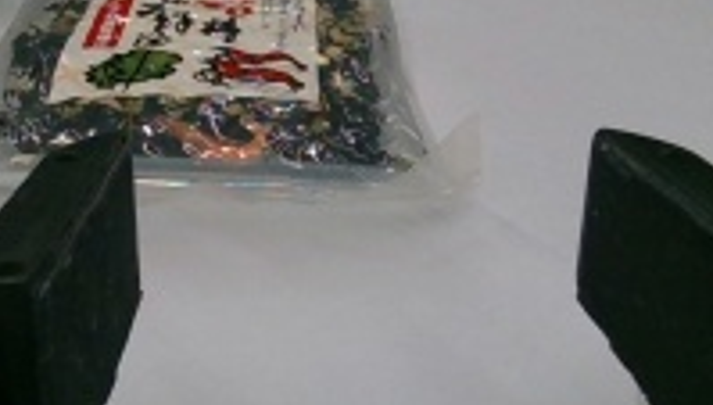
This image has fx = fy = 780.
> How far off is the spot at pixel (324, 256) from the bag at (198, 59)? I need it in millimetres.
104
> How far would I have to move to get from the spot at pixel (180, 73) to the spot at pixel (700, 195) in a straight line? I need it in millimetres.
230
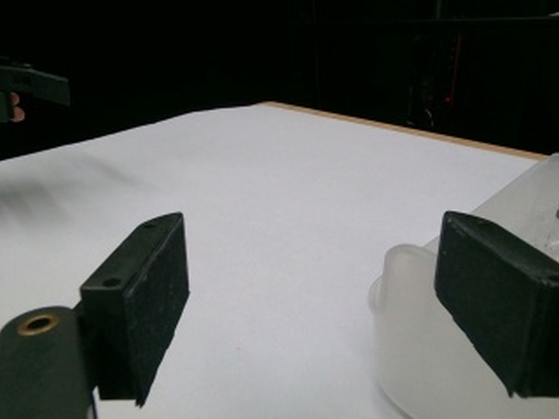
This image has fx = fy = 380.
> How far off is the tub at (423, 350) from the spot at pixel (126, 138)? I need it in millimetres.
521
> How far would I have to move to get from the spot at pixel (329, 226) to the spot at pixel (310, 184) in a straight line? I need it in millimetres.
81
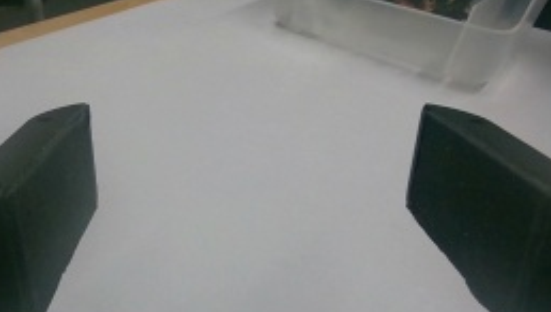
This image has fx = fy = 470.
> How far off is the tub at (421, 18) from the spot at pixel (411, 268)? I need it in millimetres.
229
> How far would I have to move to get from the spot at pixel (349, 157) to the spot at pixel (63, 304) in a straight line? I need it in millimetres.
191
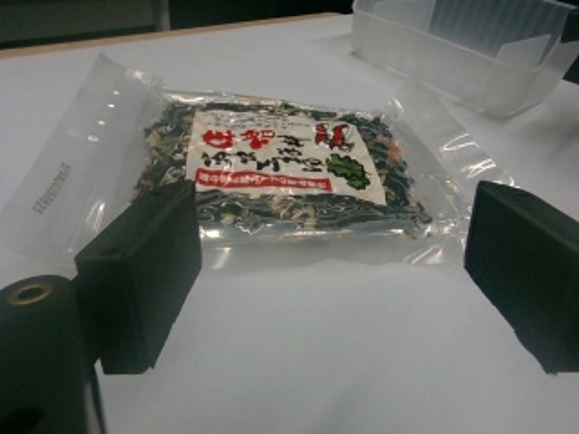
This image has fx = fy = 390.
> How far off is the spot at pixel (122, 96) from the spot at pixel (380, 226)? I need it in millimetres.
207
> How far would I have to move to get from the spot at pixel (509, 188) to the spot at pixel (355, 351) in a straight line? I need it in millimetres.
105
